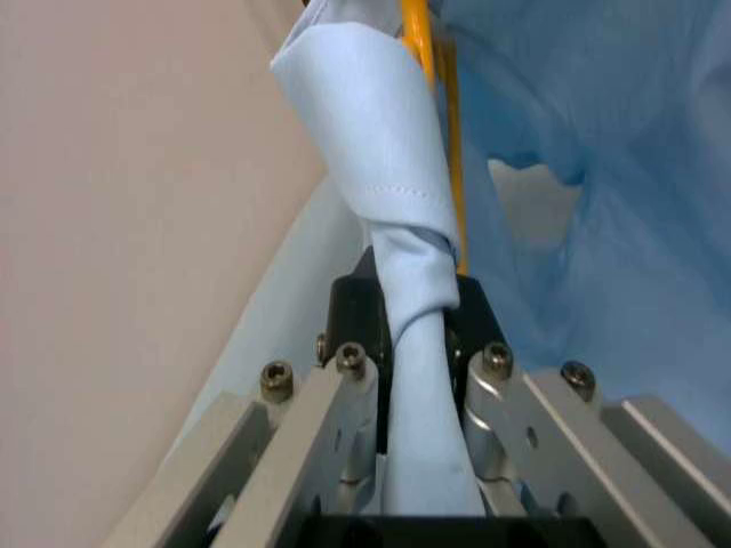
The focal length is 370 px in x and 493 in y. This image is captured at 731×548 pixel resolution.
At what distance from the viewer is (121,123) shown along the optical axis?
1.480 feet

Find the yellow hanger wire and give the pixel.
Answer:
[455, 139]

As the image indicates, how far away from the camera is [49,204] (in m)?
0.378

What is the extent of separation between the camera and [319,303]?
0.574 metres

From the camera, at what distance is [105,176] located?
42.4 centimetres

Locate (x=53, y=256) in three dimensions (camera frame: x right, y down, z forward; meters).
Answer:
(-0.314, -0.016, 0.371)

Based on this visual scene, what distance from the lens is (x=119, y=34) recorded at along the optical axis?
1.559ft

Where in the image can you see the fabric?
[387, 170]

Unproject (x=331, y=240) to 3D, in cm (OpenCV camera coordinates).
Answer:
(-5.2, -4.7, 62.5)

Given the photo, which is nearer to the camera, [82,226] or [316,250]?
[82,226]

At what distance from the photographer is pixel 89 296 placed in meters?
0.388

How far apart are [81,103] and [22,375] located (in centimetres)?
23.5

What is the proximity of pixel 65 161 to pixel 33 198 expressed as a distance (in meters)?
0.045

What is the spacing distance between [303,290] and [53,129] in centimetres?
33.2

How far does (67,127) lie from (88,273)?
5.08 inches

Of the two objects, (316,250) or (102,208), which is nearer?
(102,208)

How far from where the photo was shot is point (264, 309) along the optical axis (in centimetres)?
53.5

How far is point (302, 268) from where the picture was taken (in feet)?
1.939
